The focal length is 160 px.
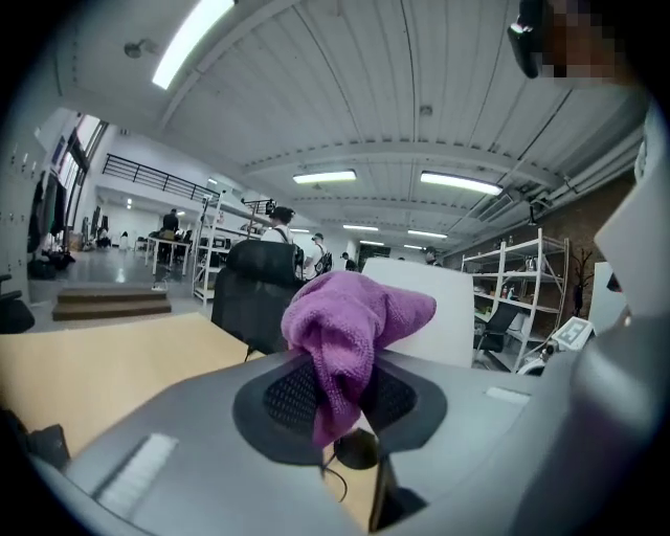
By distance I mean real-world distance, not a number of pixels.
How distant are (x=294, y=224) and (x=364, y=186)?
246.7 cm

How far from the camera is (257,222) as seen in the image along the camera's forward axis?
10.691ft

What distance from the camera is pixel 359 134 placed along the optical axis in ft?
5.831

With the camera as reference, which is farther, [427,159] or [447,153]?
[427,159]

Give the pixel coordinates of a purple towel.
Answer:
(429, 310)

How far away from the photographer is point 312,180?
8.589ft

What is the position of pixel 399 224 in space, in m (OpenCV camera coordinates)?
(2.024, -1.324, 4.577)

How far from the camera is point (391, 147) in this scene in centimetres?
178.5

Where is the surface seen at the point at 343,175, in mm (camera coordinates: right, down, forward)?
(158, -1467, 2296)

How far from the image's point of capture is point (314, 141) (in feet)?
6.743

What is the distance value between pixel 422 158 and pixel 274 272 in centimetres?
265.7

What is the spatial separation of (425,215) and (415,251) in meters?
1.295

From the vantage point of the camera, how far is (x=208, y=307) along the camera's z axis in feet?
7.272

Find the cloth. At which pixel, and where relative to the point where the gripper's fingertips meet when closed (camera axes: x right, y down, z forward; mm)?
[351,330], offset (1, -19, -28)

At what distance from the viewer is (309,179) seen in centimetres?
259.6

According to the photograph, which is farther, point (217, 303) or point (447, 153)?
point (447, 153)

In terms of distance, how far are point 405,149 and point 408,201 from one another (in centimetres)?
197.7

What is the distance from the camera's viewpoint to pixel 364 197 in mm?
3778

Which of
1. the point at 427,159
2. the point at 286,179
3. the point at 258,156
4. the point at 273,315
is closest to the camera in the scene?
the point at 273,315
